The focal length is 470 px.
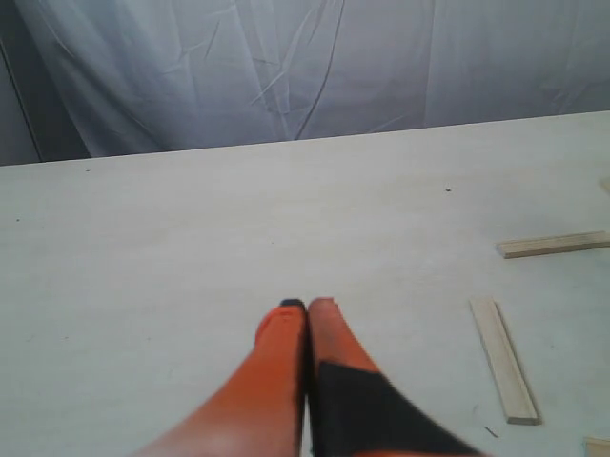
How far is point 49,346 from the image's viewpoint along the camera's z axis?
36.3 centimetres

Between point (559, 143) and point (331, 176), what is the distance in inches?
13.07

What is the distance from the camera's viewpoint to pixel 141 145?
0.894m

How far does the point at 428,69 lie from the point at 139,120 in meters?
0.521

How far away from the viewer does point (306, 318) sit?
10.3 cm

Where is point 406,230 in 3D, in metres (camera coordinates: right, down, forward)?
(0.105, 0.024, 0.480)

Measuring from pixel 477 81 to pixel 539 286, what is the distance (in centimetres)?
53.9

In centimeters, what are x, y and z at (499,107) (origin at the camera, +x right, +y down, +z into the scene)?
(36.3, -18.5, 87.4)

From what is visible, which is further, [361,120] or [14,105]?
[14,105]

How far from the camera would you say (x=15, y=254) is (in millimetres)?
470

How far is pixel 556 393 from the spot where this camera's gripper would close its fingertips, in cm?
26.7

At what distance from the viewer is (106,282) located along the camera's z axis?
0.427m

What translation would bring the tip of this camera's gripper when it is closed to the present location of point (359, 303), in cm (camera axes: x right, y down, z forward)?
(4.5, 4.8, 27.0)

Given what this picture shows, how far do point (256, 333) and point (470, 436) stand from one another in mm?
159

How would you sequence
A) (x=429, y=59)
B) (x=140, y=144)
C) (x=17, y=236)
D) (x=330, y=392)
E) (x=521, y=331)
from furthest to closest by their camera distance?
(x=140, y=144), (x=429, y=59), (x=17, y=236), (x=521, y=331), (x=330, y=392)

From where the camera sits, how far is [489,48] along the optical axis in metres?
0.812

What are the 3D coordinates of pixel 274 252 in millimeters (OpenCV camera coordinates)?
(-27, 44, 453)

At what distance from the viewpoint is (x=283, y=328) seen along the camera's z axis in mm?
97

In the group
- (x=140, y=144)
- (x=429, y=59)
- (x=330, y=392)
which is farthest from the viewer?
(x=140, y=144)

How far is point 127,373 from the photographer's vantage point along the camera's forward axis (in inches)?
13.28

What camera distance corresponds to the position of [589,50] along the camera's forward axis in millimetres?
835

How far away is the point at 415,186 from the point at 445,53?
35.8 cm

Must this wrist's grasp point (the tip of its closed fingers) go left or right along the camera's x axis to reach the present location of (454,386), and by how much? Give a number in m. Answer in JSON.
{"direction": "right", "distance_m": 0.100}

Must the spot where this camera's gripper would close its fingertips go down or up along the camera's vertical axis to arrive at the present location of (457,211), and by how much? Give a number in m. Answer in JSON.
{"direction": "up", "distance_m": 0.027}

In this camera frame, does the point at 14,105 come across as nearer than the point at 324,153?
No

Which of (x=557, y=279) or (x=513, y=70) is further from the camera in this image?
(x=513, y=70)

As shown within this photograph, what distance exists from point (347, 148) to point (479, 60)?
335 millimetres
